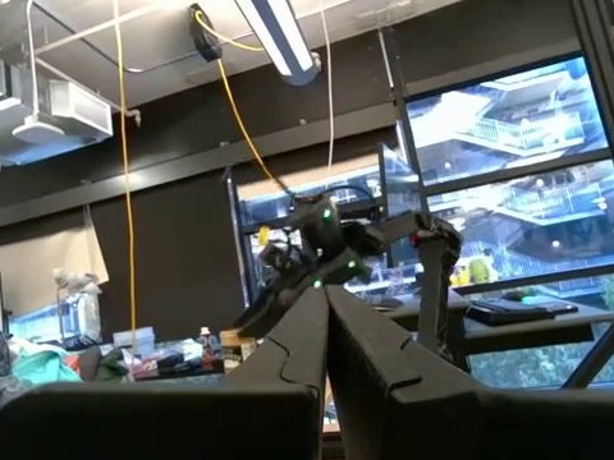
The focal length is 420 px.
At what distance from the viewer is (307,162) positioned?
3199 millimetres

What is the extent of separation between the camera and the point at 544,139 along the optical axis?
302.4 cm

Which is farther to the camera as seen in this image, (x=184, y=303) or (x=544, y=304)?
(x=184, y=303)

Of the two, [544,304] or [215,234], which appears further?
[215,234]

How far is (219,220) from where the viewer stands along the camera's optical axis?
3251 millimetres

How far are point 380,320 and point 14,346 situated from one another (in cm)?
147.6

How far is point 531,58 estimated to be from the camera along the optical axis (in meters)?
2.98

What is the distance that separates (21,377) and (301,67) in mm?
1894

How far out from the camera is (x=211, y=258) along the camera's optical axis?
3234 mm

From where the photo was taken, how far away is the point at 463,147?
3101 mm

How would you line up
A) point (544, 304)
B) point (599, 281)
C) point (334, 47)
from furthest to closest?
point (334, 47)
point (599, 281)
point (544, 304)

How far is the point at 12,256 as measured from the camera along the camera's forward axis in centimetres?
354.2

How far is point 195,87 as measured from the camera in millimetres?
3379

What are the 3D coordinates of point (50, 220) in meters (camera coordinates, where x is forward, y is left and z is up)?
(3.503, 2.280, 0.086)

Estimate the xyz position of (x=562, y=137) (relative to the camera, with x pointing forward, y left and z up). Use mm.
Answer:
(3009, -1772, 647)

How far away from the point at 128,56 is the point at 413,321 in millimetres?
2827

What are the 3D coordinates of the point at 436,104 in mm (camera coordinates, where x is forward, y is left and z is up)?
(3141, -952, 932)

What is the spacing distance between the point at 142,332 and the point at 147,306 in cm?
55.4

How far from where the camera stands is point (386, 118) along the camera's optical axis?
3.10 metres

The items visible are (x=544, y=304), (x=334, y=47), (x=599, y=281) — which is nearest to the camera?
(x=544, y=304)

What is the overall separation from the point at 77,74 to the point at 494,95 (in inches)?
120.85

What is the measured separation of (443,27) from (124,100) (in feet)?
8.37

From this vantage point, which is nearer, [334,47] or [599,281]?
[599,281]
